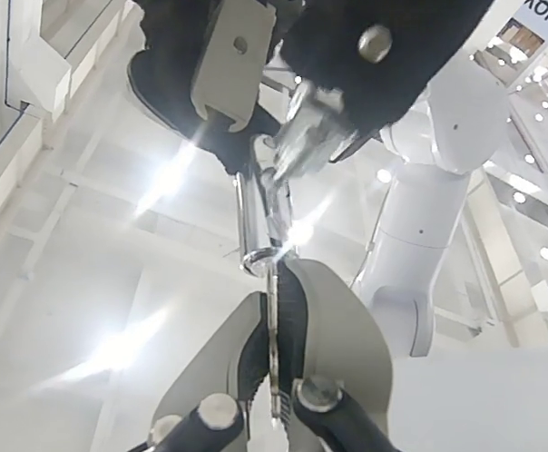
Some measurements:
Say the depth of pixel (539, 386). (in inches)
Looks like 11.6 in.

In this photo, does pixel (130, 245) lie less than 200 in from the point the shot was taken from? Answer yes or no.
Yes

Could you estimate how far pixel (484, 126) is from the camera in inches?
20.6 in, roughly.

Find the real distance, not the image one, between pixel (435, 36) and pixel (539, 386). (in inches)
It comes to 11.9 in.

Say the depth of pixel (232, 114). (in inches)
Maybe 6.0 in.

